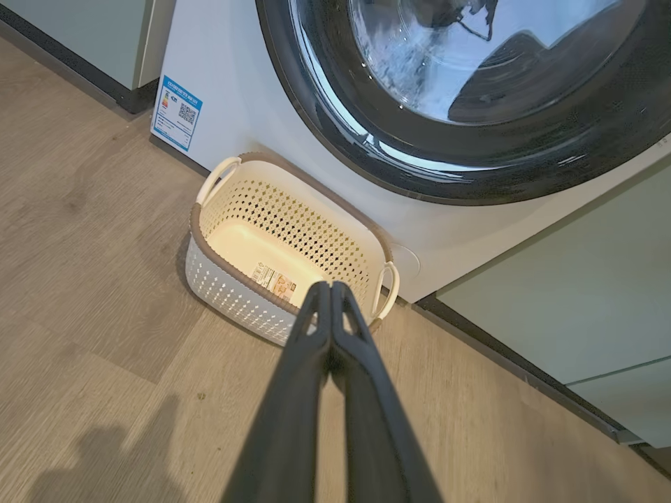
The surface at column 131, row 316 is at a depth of 44.9 centimeters.
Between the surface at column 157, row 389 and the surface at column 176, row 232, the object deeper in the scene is the surface at column 176, row 232.
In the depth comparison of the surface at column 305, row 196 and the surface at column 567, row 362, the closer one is the surface at column 305, row 196.
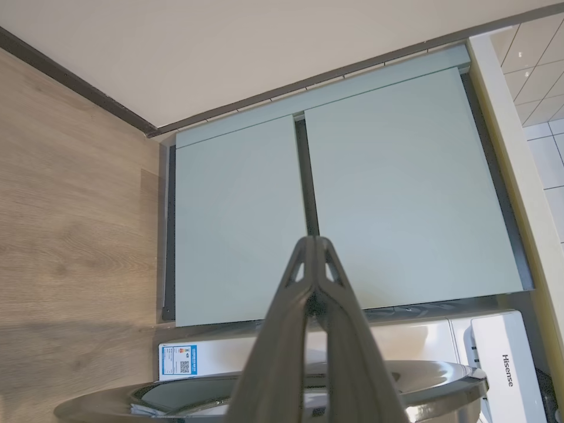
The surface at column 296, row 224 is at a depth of 66.4 centimeters.
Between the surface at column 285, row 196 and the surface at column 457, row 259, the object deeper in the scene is the surface at column 285, row 196.
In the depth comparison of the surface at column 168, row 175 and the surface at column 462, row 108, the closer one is the surface at column 462, row 108.
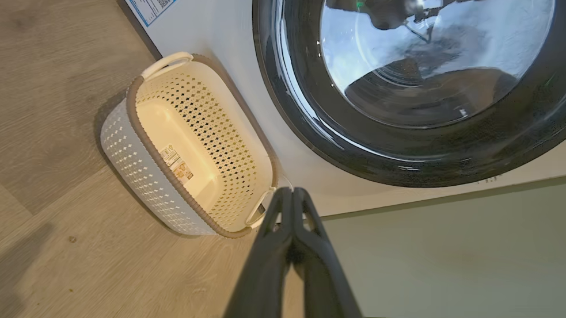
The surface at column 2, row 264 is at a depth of 33.4 centimeters.
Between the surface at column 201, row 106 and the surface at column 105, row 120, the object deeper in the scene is the surface at column 201, row 106.
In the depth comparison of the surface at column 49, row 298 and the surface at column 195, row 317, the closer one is the surface at column 49, row 298.
